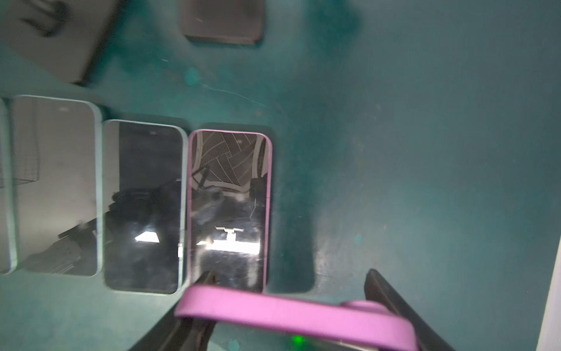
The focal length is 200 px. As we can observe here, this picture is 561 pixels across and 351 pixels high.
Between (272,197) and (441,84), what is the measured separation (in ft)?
0.616

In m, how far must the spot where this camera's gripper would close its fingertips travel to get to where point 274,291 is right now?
0.117

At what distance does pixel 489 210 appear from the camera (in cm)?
19.7

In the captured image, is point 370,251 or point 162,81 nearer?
point 162,81

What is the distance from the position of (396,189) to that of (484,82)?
12.7cm

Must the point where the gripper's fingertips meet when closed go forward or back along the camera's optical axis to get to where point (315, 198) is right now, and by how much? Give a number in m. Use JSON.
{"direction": "forward", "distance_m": 0.094}

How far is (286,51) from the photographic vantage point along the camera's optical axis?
177mm

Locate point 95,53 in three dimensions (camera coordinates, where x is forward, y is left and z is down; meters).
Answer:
(0.166, 0.165, -0.091)

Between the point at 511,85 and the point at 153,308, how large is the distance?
398 mm

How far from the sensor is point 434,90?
18.6 cm

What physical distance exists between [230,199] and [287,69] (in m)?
0.121

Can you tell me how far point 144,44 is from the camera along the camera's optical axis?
17.1cm

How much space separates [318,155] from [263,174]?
0.176 feet

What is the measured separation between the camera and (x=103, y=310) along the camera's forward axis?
186mm

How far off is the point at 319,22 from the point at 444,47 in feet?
0.390

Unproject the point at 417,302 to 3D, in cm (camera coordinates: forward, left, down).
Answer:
(20.0, -12.8, 12.7)

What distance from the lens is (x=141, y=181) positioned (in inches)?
6.83

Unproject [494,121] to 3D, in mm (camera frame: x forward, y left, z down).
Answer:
(191, -197, -43)

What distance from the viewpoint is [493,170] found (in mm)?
194

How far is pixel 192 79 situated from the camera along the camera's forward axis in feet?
0.574

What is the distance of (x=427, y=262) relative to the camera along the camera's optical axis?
19.8 cm

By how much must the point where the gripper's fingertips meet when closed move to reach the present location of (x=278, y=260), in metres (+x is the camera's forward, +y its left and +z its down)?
(0.097, 0.011, 0.033)

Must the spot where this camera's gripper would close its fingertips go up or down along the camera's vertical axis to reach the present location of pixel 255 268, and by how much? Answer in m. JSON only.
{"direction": "down", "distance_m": 0.037}
